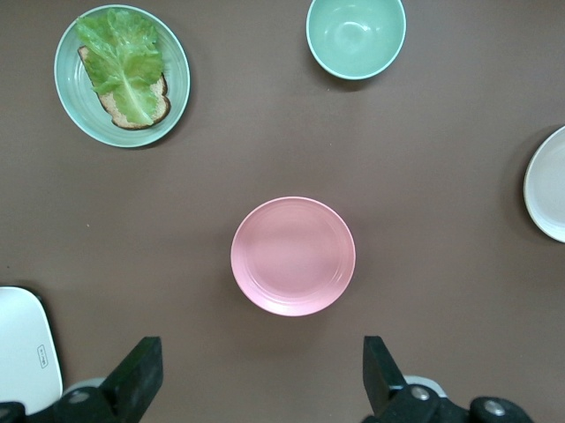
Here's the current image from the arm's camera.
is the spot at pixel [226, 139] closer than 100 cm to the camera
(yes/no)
yes
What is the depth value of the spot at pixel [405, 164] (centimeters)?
53.9 cm
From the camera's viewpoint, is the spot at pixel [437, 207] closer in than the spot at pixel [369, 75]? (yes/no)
no
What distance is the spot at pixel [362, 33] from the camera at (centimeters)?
49.9 cm
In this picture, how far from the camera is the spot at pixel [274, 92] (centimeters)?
52.3 cm
